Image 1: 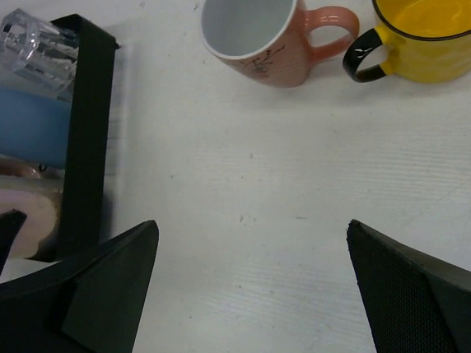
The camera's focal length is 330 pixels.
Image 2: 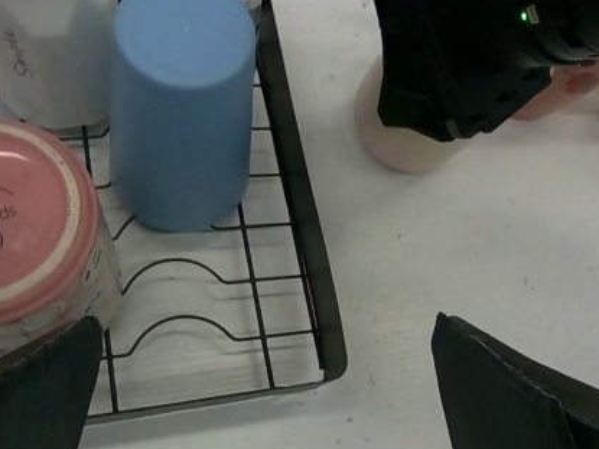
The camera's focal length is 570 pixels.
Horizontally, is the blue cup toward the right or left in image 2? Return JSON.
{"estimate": "left"}

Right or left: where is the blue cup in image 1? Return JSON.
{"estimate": "left"}

